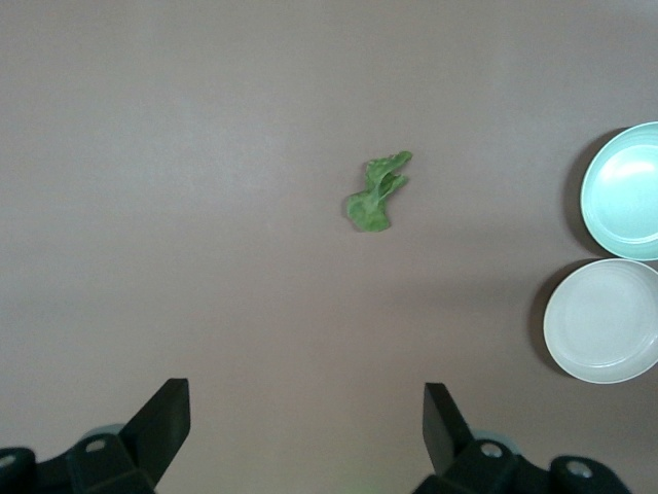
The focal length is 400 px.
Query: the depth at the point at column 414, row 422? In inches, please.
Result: 26.1
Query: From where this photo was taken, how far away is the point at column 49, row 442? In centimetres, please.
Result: 68.8
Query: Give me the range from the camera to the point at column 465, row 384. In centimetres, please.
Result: 64.9
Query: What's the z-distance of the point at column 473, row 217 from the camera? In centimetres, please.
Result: 60.8
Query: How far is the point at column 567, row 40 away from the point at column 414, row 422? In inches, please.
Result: 24.7
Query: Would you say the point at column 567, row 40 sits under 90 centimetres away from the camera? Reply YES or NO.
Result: YES
